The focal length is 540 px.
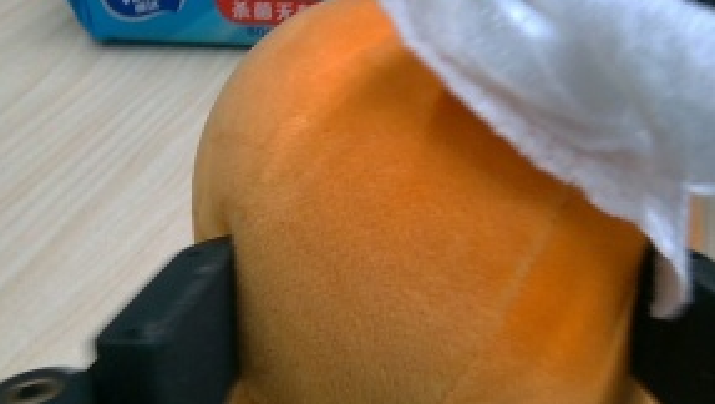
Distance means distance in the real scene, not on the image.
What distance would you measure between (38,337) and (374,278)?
0.469ft

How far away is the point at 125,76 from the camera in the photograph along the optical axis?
0.837 feet

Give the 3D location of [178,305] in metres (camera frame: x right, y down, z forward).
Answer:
(-0.023, 0.014, 0.071)

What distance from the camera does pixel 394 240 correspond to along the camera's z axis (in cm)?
7.4

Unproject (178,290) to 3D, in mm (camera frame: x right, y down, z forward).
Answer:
(-24, 12, 75)

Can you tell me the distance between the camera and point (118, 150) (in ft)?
0.737

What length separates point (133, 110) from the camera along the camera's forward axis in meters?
0.241

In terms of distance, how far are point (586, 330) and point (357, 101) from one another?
0.047m

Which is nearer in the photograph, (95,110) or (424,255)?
(424,255)

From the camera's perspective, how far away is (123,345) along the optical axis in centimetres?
6.4

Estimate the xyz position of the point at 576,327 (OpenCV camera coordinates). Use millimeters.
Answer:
(31, 18, 75)

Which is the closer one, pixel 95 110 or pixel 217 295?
pixel 217 295

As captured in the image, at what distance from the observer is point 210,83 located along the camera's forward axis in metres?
0.256

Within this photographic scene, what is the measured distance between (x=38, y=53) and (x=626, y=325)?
27.7 cm

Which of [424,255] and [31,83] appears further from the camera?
[31,83]

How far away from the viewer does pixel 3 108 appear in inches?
9.30

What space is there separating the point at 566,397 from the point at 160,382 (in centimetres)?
5.4

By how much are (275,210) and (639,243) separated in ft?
0.180

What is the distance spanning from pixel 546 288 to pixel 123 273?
0.156 meters

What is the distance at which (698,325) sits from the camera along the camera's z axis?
6.9 cm

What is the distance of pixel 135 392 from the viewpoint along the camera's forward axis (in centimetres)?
6.5
